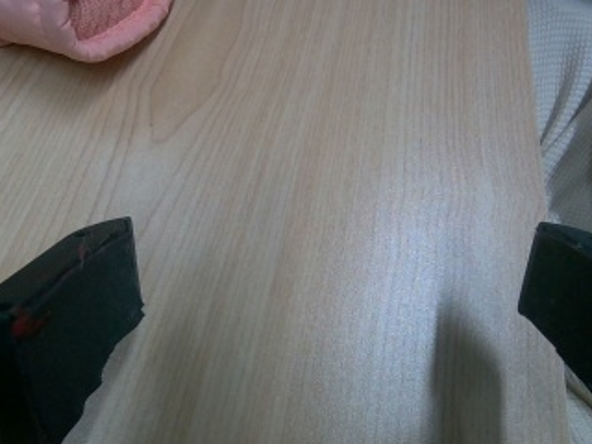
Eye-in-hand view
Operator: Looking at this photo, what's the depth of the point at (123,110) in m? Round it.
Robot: 0.14
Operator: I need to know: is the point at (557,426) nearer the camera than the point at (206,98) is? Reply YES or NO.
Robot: YES
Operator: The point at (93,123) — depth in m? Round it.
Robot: 0.14
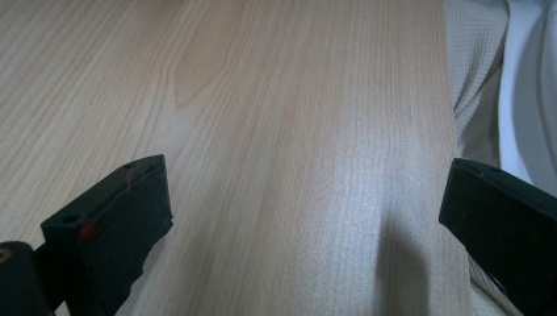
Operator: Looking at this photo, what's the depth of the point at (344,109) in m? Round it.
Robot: 0.14
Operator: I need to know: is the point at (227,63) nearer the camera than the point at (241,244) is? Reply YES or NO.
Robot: NO
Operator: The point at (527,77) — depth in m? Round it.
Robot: 0.17
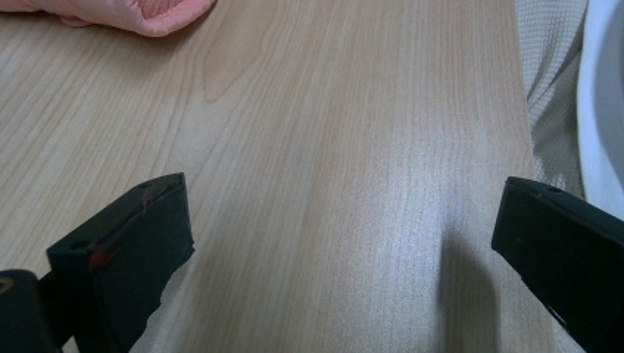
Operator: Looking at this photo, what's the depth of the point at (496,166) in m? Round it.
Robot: 0.12
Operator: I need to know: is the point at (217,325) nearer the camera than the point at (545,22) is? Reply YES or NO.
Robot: YES
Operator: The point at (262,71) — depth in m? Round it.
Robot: 0.14
